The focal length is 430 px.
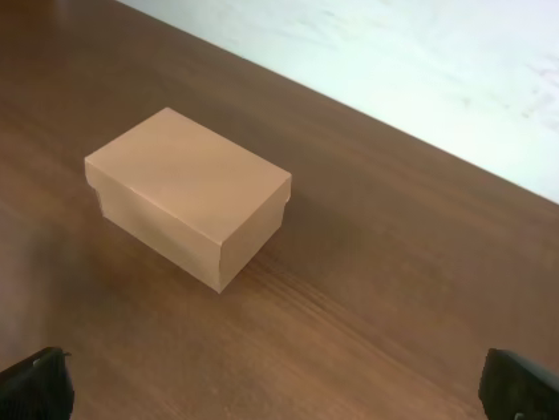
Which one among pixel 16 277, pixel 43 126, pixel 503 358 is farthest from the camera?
pixel 43 126

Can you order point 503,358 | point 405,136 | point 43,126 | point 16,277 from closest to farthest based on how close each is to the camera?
point 503,358, point 16,277, point 43,126, point 405,136

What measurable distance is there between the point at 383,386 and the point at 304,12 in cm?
61.0

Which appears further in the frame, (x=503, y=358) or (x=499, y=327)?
(x=499, y=327)

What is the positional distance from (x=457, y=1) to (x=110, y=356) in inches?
25.36

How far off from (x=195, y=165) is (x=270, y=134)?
0.248 m

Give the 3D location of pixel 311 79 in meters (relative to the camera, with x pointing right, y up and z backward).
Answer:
(0.061, 0.250, -0.824)

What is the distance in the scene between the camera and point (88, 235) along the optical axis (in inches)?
21.31

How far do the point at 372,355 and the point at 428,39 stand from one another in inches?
18.95

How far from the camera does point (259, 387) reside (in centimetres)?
44.5

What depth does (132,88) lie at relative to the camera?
0.759 m

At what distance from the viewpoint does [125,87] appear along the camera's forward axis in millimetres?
760

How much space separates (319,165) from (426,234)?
19.6 centimetres

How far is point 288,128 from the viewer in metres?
0.743

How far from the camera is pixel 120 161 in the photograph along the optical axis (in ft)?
1.615

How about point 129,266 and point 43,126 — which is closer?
point 129,266

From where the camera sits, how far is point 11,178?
588mm

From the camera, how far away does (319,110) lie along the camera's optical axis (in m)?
0.790

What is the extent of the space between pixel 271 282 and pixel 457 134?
0.430 m

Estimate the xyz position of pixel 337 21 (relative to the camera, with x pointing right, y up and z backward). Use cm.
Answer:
(9.9, 31.8, -72.8)

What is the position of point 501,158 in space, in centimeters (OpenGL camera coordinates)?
(37.1, 8.6, -71.7)

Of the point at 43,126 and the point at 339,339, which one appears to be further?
the point at 43,126

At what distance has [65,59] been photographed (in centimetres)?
79.4
